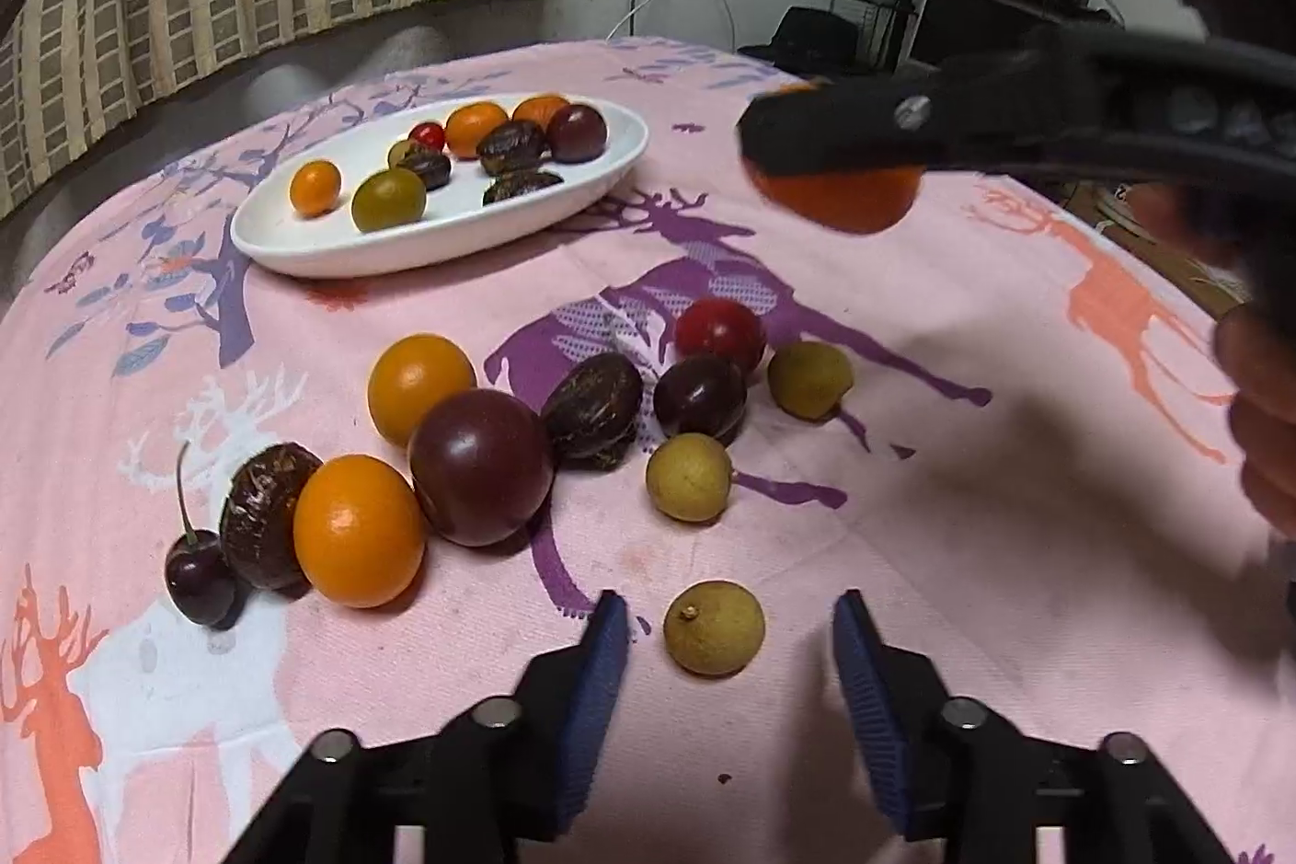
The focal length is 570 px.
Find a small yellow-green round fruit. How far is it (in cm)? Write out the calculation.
Location: (714, 628)
Endpoints: (661, 629), (766, 629)
Apparent size = 766 − 661 = 105 px
Actual size ≈ 2.4 cm
Depth = focal length × actual size ÷ apparent size = 570 × 2.4 ÷ 105 = 13.0 cm
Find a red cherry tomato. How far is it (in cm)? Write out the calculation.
Location: (721, 332)
Endpoints: (677, 319), (765, 345)
Apparent size = √((765 − 677)² + (345 − 319)²) = 92 px
Actual size ≈ 3.1 cm
Depth = focal length × actual size ÷ apparent size = 570 × 3.1 ÷ 92 = 19.2 cm
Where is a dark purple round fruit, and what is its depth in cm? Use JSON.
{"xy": [481, 466], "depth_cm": 12.7}
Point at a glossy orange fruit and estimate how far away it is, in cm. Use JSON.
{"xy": [358, 529], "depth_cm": 11.3}
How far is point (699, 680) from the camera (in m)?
0.131
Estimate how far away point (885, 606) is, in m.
0.148
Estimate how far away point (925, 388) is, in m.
0.211
